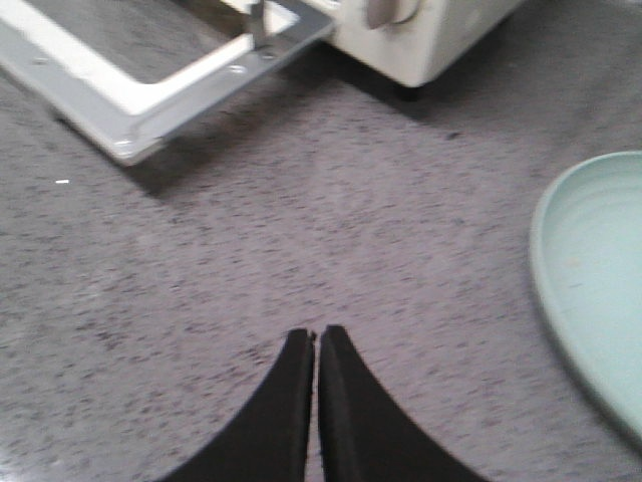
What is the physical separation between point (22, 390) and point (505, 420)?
19.8 cm

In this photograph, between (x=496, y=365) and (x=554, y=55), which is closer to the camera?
(x=496, y=365)

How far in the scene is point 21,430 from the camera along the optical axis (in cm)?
18.7

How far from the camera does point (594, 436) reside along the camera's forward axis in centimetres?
21.2

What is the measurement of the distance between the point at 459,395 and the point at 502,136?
0.188m

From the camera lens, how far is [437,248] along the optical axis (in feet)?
0.873

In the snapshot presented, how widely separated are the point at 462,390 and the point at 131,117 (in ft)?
0.668

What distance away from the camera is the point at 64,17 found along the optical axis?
36.1 centimetres

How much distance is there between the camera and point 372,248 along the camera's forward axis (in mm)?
261

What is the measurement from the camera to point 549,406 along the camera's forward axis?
218 millimetres

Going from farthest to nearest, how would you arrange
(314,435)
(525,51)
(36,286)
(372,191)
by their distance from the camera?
(525,51) → (372,191) → (36,286) → (314,435)

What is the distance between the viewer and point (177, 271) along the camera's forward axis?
0.238 metres

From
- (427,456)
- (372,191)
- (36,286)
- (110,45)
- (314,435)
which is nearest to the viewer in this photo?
(427,456)

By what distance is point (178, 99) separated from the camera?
0.846 ft

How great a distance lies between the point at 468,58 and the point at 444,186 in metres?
0.147

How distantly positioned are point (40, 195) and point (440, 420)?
0.735 ft

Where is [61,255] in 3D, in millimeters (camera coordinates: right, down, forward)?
(-125, 12, 236)

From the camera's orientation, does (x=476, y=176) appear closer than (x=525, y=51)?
Yes

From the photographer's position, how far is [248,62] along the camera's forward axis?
0.927 feet

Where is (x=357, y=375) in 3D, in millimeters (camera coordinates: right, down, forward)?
(6, 26, 89)

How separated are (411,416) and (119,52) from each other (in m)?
0.302

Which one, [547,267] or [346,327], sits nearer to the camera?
[346,327]

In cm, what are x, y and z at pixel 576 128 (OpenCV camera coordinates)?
(17.6, -7.2, 34.8)
